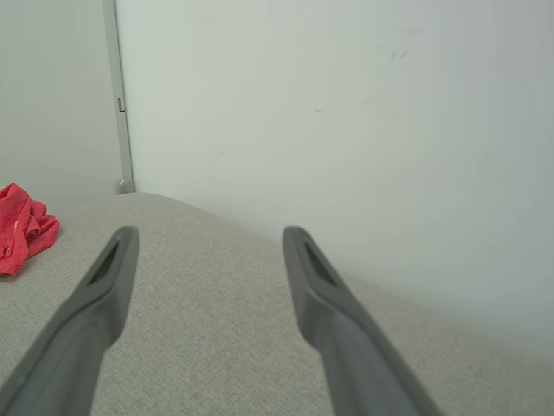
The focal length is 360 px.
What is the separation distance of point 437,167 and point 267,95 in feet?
0.989

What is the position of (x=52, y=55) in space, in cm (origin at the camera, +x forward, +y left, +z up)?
(71.8, 49.1, 34.1)

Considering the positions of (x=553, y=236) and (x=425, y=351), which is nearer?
(x=425, y=351)

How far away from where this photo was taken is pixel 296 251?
0.098 metres

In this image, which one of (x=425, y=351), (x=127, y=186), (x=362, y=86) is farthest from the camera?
(x=127, y=186)

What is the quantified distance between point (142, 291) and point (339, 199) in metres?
0.380

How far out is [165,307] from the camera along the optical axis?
0.361 metres

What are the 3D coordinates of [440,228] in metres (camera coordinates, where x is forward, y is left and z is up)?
(0.568, -0.230, -0.030)

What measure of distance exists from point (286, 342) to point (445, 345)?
159 mm

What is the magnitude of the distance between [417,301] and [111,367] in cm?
48.6

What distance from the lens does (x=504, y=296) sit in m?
0.547

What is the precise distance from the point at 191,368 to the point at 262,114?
49.7cm

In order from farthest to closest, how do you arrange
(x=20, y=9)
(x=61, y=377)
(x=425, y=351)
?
(x=20, y=9) → (x=425, y=351) → (x=61, y=377)

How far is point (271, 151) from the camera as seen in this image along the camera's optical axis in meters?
0.692

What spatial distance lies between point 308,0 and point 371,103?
0.187 meters

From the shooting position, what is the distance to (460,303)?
1.908ft

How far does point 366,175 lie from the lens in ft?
1.991

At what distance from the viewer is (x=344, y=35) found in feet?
1.855

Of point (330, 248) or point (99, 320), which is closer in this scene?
point (99, 320)

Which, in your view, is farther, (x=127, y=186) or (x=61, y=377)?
(x=127, y=186)

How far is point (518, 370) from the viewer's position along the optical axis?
1.211 feet

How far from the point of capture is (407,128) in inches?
21.84

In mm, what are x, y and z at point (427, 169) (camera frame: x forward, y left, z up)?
(556, -207, 54)
